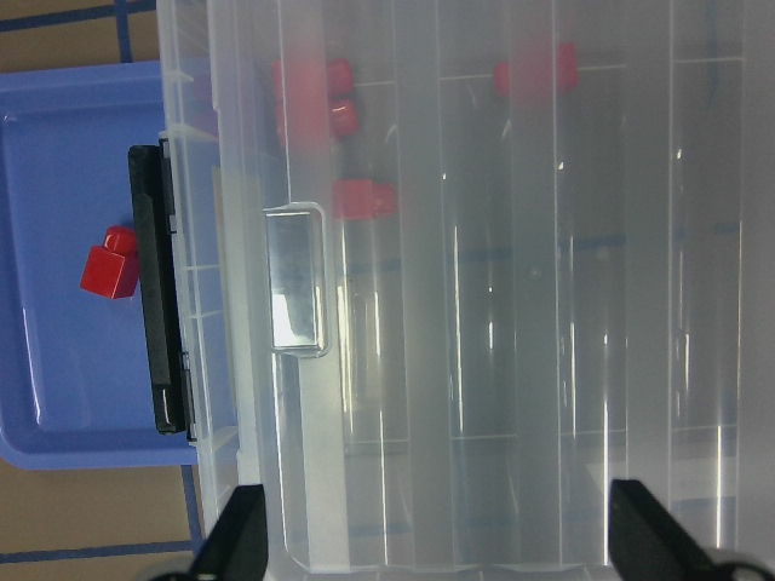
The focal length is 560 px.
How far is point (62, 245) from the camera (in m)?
0.49
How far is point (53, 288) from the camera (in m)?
0.49
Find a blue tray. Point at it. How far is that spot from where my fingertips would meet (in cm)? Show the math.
Where the fingertips would meet: pixel (434, 494), depth ~ 16.0 cm
Blue tray: pixel (76, 410), depth ~ 50.3 cm
Forward = object depth - fingertip depth = 50.3 - 16.0 = 34.3 cm
Right of the fingertips ~ -29.4 cm
Down from the fingertips ~ 4.9 cm
Distance = sqrt(forward**2 + right**2 + down**2) = sqrt(34.3**2 + (-29.4)**2 + 4.9**2) = 45.4 cm
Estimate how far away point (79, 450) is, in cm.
48.7
